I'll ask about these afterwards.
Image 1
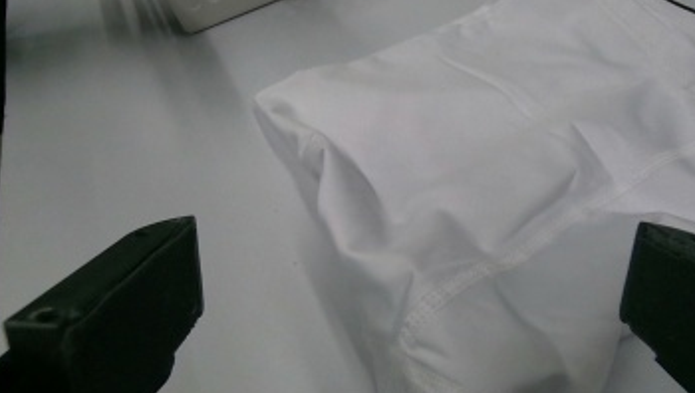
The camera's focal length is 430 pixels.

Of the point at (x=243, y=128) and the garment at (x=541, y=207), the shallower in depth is the garment at (x=541, y=207).
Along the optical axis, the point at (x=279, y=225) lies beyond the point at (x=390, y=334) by 6 centimetres.
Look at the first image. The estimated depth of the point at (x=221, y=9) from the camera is 31 centimetres.
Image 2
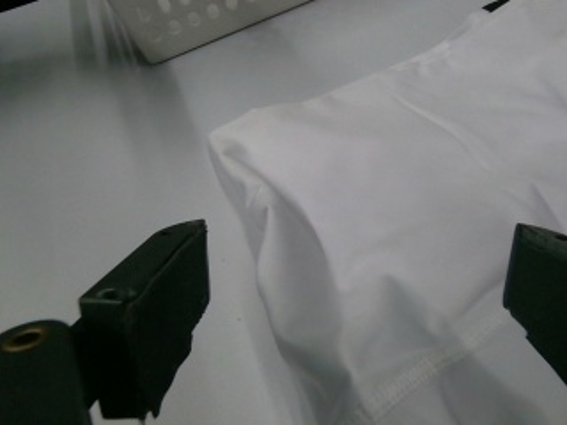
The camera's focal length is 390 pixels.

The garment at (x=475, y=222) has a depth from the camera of 15 centimetres.
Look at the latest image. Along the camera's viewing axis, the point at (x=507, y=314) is 12 centimetres out.
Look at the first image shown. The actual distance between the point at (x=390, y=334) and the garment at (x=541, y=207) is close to 8 centimetres.
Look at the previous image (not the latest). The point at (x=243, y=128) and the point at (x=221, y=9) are 12 centimetres apart.
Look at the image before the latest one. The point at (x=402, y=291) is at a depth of 13 centimetres.
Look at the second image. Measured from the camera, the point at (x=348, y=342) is 11 centimetres away.
